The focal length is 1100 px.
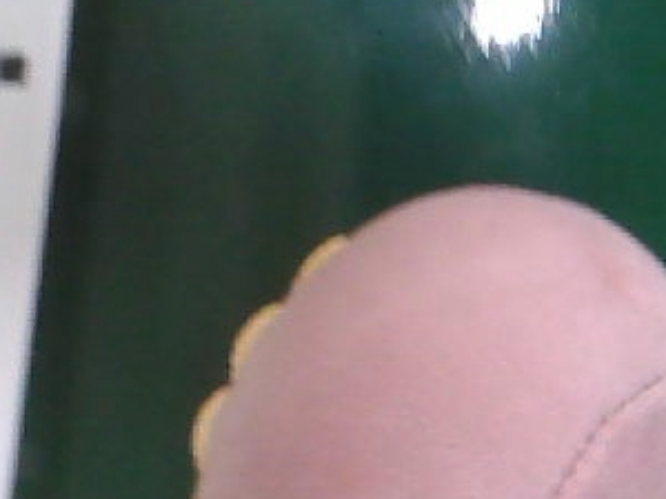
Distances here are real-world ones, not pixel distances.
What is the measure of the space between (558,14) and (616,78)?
0.02 meters

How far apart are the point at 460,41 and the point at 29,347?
0.330 feet

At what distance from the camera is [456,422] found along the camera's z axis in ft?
0.42

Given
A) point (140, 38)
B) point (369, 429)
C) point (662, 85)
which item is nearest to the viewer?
point (369, 429)

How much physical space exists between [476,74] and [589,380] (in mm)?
95

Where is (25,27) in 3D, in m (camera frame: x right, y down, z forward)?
(-0.057, -0.042, 0.220)

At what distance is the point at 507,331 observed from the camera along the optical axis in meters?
0.13

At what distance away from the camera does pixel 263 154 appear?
0.719ft

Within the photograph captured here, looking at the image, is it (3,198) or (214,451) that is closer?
(214,451)

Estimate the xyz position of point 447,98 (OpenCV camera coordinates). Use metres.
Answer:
(0.022, -0.029, 0.211)

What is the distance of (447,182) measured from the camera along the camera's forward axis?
8.20 inches

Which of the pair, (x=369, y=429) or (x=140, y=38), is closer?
(x=369, y=429)

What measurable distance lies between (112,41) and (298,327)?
104 mm

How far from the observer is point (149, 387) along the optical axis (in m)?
0.22

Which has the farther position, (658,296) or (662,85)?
(662,85)

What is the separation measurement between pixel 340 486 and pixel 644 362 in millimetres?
40

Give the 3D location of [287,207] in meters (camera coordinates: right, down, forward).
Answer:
(-0.009, -0.008, 0.216)

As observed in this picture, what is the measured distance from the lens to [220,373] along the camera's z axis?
0.21 m

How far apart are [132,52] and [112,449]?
7.9 cm

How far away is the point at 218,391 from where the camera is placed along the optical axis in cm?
21.4

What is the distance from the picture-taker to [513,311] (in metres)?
0.13

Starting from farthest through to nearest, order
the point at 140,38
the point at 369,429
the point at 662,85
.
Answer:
the point at 140,38 → the point at 662,85 → the point at 369,429

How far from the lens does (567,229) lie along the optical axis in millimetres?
144
